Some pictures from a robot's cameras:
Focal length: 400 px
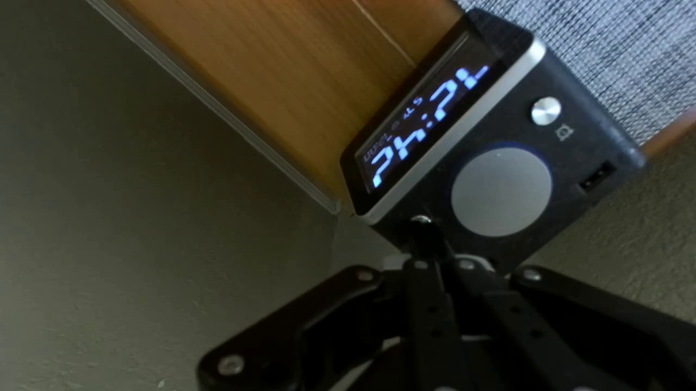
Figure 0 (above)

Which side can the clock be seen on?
Right.
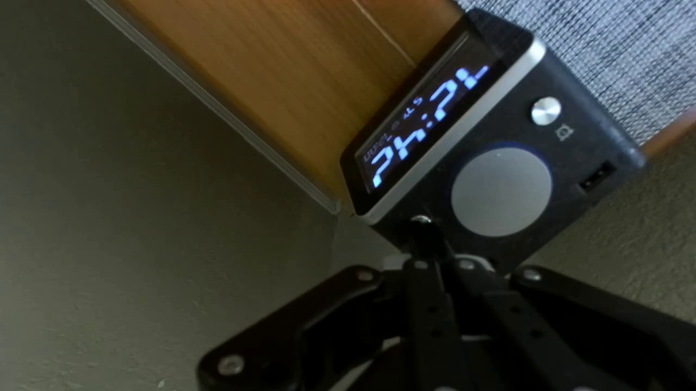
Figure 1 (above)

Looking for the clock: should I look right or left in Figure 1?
Right.
